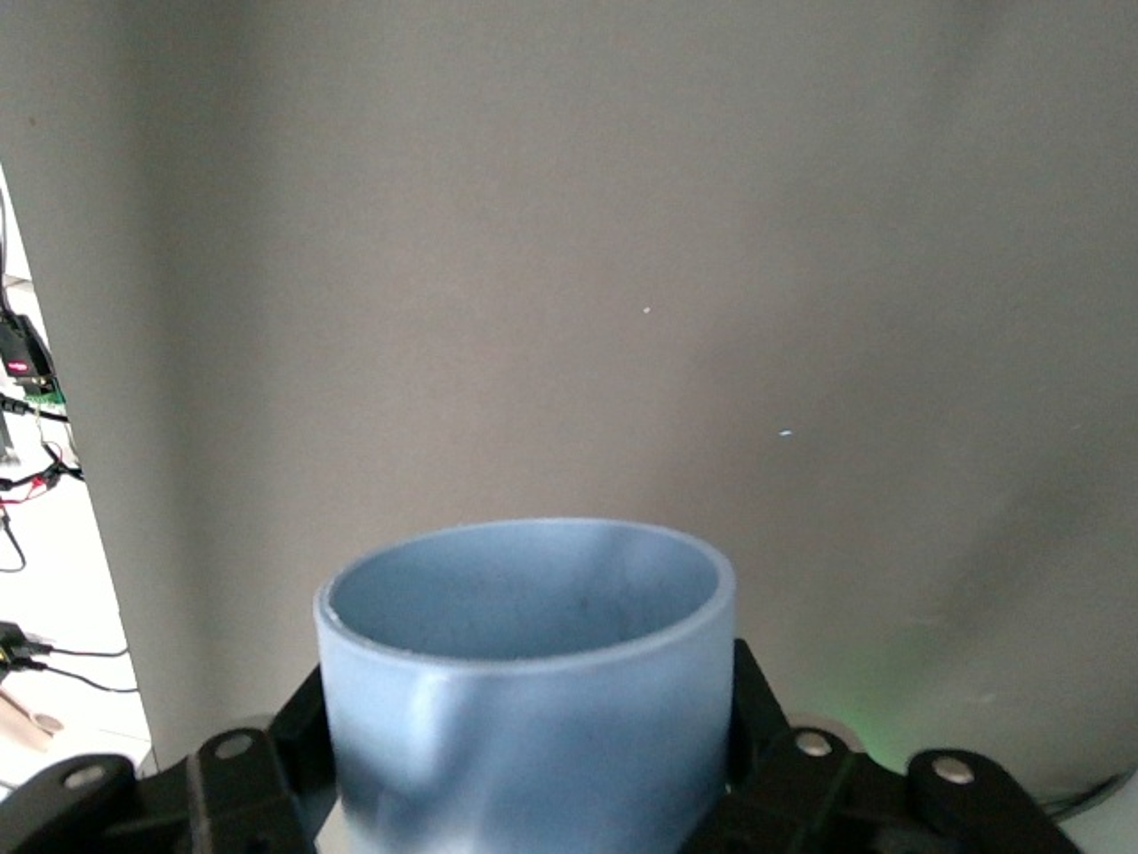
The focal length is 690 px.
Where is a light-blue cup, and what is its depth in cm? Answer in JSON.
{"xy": [527, 671], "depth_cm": 9.5}
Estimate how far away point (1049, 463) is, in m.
0.560
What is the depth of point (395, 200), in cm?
49.5
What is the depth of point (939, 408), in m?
0.542
